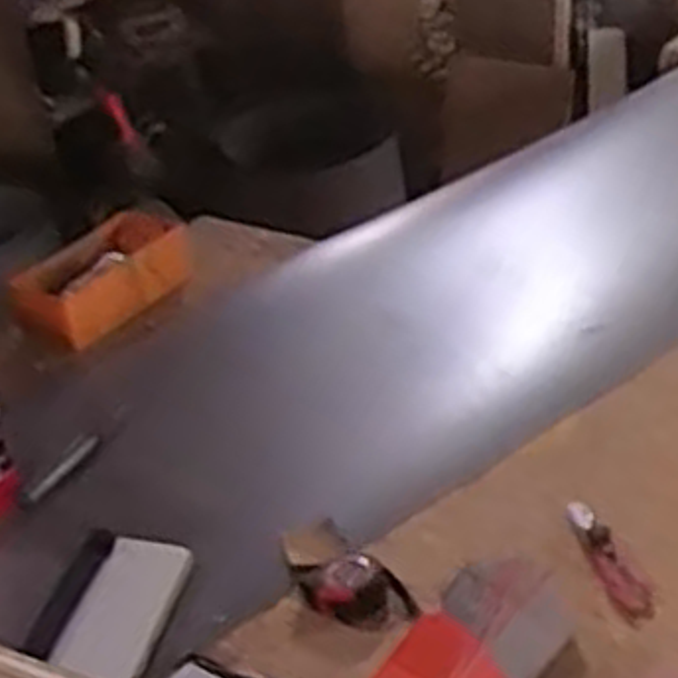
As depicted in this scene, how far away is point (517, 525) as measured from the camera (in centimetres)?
135.4

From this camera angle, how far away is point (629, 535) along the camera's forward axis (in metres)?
1.310

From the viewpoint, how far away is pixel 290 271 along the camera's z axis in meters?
1.982

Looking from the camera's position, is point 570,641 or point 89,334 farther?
point 89,334

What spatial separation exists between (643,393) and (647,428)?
0.086m

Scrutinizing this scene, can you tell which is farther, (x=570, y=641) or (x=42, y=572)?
(x=42, y=572)

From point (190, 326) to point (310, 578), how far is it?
683mm

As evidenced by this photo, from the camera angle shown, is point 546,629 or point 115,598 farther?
point 115,598

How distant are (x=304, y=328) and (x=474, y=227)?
1.041 ft

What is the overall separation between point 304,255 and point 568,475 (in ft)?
2.311

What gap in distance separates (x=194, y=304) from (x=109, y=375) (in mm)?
176

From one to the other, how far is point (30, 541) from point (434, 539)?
1.610 feet

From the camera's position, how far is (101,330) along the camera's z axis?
187.2 cm

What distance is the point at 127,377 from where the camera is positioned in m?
1.838

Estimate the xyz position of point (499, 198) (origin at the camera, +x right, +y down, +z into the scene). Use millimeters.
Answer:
(258, -226, 2154)

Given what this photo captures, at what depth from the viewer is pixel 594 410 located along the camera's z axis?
4.976ft

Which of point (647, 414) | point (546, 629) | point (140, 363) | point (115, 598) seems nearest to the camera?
point (546, 629)

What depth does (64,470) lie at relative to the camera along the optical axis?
159.6 cm

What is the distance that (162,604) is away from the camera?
4.224 ft

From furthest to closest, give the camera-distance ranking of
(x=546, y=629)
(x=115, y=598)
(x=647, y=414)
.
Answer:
1. (x=647, y=414)
2. (x=115, y=598)
3. (x=546, y=629)

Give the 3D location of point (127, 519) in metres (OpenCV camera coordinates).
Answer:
(-0.248, 0.212, 1.568)

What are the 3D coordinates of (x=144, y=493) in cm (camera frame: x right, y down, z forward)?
(-23.1, 18.5, 159.6)

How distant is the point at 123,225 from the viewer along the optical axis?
198.4cm
